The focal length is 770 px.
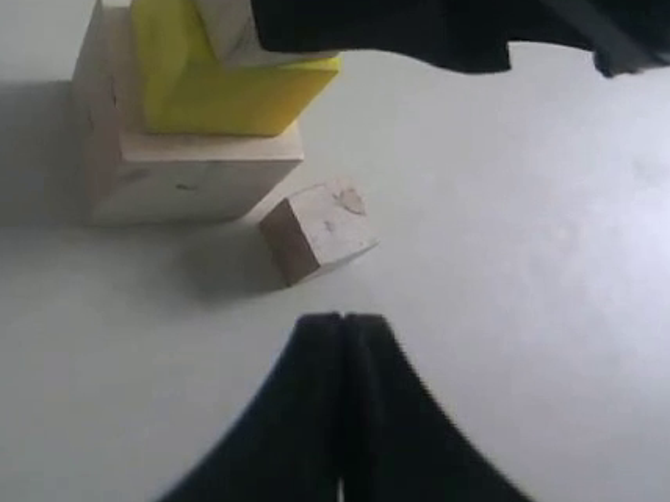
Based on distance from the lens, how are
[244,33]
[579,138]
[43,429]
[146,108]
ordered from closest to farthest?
[244,33] → [146,108] → [43,429] → [579,138]

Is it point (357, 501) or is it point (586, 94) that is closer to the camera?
point (357, 501)

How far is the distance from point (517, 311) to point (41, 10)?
1.037ft

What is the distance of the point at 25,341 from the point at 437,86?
0.292 meters

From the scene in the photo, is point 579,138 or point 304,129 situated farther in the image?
point 579,138

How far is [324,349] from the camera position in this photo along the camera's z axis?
103 mm

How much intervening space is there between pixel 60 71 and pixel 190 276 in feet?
0.405

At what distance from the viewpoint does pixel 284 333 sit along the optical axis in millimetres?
399

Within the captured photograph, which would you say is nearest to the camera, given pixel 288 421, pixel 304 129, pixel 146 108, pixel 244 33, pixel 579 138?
pixel 288 421

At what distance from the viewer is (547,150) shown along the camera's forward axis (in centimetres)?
52.3

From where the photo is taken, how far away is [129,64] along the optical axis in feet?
1.032

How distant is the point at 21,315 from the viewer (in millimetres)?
346

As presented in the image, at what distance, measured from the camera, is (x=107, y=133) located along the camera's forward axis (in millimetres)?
322

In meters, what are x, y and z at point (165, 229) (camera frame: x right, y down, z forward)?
(-0.085, -0.011, 0.387)

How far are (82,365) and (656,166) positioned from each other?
425 millimetres

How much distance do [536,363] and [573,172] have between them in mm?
144

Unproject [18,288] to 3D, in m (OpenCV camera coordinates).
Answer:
(-0.140, 0.016, 0.349)

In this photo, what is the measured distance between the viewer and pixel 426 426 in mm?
87

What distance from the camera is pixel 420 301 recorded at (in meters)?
0.441

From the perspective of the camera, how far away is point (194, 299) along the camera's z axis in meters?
0.384

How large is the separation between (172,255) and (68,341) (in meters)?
0.063

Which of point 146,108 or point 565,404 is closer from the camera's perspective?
point 146,108

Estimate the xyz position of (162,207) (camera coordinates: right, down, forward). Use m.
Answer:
(-0.081, -0.021, 0.362)
